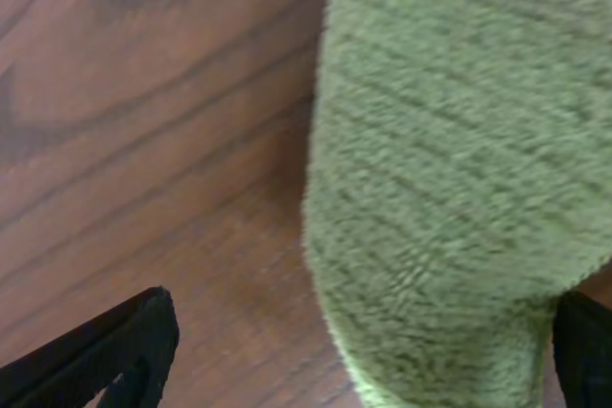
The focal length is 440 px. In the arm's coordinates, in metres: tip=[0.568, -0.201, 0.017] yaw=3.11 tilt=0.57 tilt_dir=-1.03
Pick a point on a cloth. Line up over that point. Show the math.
Cloth: pixel (553, 130)
Where the gripper would land: (361, 322)
Gap right in the image ≈ 0.040 m
Gap up in the image ≈ 0.040 m
Image right, in the arm's axes = (cos(yaw), sin(yaw)) = (cos(3.11), sin(3.11)) = (-1.000, 0.032)
Image up, in the arm's axes = (-sin(yaw), cos(yaw)) = (-0.032, -1.000)
Move = gap right × image right + gap up × image up = 0.040 × (-1.000, 0.032) + 0.040 × (-0.032, -1.000) = (-0.041, -0.039) m
New position = tip + move = (0.568, -0.201) + (-0.041, -0.039) = (0.527, -0.240) m
Length of the move = √((-0.041)² + (-0.039)²) = 0.057 m
Lined up already (within 0.02 m)? 0.057 ≥ 0.02, so no
